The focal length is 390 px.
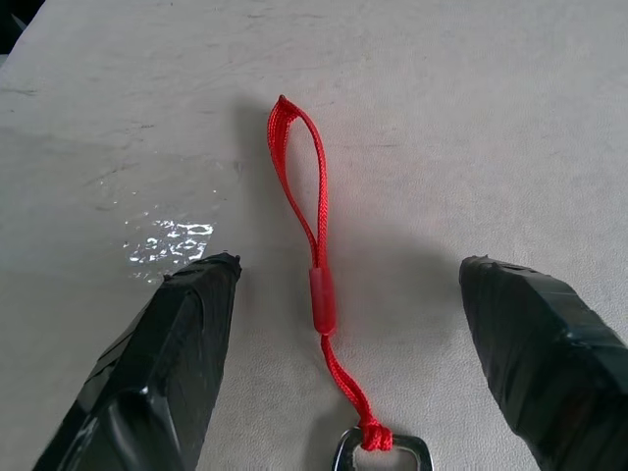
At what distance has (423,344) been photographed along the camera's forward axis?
3.82 inches

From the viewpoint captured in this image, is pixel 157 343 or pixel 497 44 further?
pixel 497 44

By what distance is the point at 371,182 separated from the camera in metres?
0.117

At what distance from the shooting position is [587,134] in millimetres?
123

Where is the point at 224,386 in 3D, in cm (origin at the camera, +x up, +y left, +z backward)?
(-3.7, 2.1, -9.3)

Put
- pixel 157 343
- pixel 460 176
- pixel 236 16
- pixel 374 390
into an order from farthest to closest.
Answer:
1. pixel 236 16
2. pixel 460 176
3. pixel 374 390
4. pixel 157 343

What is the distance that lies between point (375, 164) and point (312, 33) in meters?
0.063

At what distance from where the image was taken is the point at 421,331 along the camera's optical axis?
0.099m

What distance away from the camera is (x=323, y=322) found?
0.314 ft

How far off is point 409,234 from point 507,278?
1.37 inches

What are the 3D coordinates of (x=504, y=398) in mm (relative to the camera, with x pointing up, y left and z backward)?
(-32, -39, -75)

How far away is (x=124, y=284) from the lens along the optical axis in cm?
10.5

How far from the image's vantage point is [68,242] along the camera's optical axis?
4.34 inches

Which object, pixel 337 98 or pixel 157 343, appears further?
pixel 337 98

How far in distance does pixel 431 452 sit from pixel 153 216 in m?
0.096

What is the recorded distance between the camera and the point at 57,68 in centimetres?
14.1

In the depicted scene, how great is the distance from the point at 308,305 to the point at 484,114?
0.087 m

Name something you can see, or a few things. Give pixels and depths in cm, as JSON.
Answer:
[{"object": "red keychain", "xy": [319, 254], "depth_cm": 10.4}]
